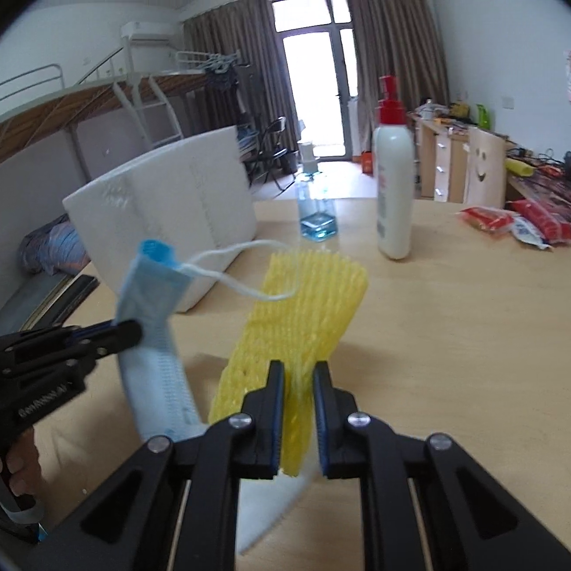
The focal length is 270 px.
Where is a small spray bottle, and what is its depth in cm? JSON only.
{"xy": [318, 211], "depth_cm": 31.9}
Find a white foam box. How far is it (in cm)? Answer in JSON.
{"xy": [183, 195], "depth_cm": 22.9}
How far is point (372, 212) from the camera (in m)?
0.382
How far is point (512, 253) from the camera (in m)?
0.267
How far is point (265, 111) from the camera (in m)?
2.865
